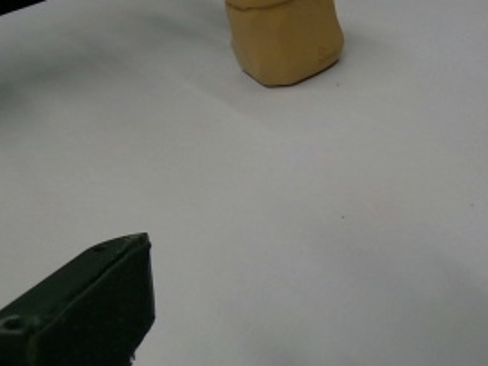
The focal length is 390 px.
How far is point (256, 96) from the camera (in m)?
0.288
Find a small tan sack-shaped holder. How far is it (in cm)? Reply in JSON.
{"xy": [287, 31], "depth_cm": 26.4}
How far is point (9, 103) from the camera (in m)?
0.339
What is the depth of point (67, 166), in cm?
26.5
